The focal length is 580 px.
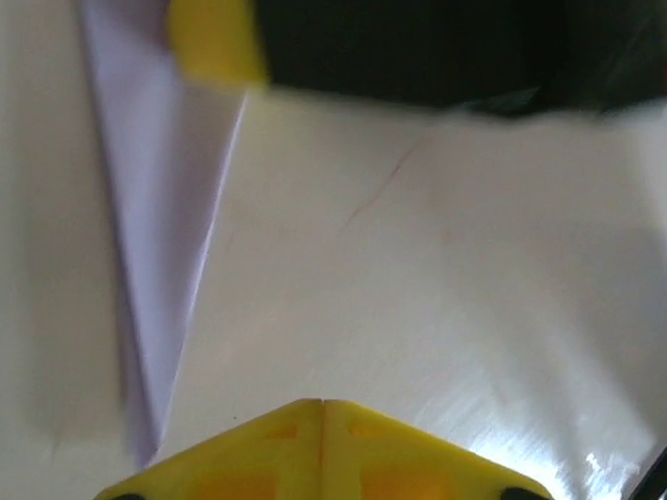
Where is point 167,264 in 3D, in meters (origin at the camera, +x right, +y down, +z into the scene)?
(-0.041, 0.003, 0.139)

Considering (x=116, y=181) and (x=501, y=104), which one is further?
(x=116, y=181)

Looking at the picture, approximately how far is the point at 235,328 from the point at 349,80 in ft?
0.265

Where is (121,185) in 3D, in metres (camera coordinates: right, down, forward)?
(-0.049, -0.015, 0.129)

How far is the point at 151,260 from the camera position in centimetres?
13.6

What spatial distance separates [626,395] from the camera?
11.92 inches

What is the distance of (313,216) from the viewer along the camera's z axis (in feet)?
0.538

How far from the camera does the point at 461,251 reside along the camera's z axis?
0.207 meters

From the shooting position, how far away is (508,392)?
9.29 inches

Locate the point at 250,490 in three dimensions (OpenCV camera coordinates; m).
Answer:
(-0.011, 0.030, 0.074)

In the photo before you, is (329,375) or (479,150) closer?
(329,375)

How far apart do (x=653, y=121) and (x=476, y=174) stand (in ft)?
0.449

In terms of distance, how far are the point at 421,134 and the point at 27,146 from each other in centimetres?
11.7

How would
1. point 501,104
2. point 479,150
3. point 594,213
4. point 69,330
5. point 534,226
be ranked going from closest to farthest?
point 501,104 < point 69,330 < point 479,150 < point 534,226 < point 594,213

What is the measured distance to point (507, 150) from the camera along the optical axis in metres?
0.216

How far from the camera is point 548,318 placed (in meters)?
0.247

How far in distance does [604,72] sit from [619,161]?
219 mm

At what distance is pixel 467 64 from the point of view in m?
0.093

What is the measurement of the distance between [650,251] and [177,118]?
26.1 cm

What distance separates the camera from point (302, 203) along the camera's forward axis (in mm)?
161

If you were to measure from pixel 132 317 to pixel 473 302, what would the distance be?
12.7cm

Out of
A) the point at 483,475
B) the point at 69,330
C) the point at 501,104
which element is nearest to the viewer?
the point at 483,475

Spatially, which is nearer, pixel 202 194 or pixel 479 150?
pixel 202 194
